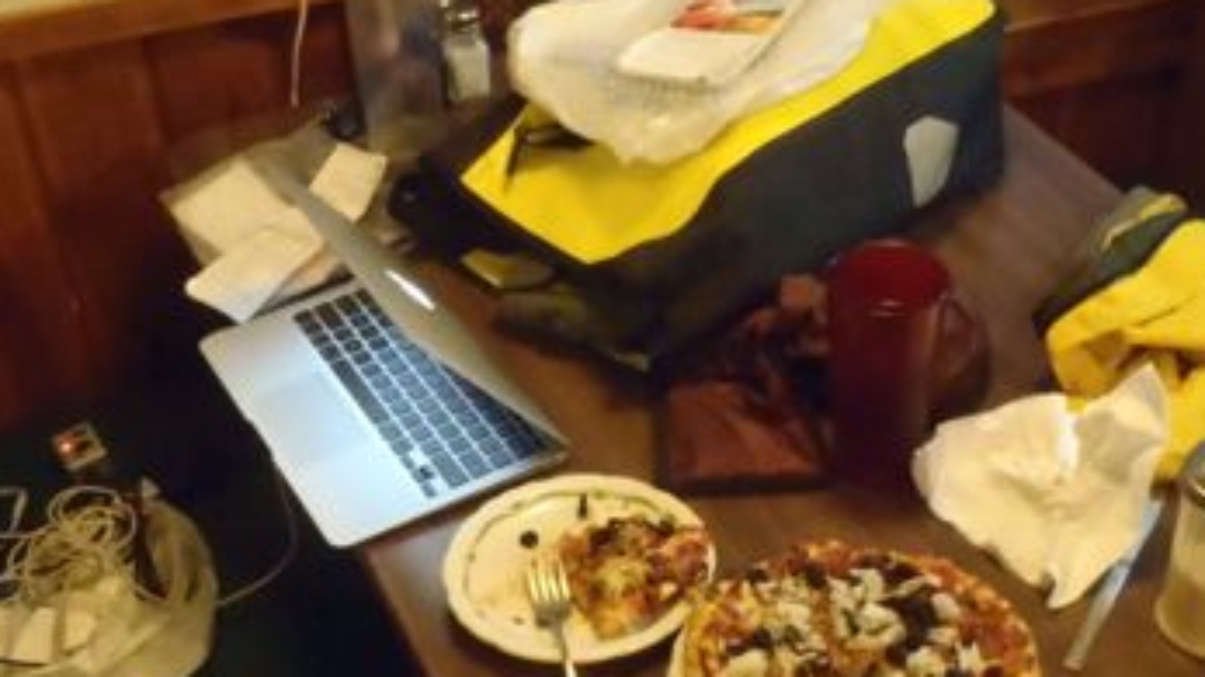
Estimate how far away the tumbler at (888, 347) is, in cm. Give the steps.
Edge pixels: (888, 240), (888, 484)
Actual size ≈ 17.8 cm
Size in pixels = 484 - 240 = 244 px
Focal length ≈ 1800 px
Distance = focal length · actual size / size in pixels = 1800 · 17.8 / 244 = 131.3 cm
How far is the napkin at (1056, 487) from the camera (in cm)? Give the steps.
Edge pixels: (912, 463), (1161, 461)
Actual size ≈ 18.1 cm
Size in pixels = √((1161 - 912)² + (463 - 461)²) = 249 px
Distance = focal length · actual size / size in pixels = 1800 · 18.1 / 249 = 130.8 cm
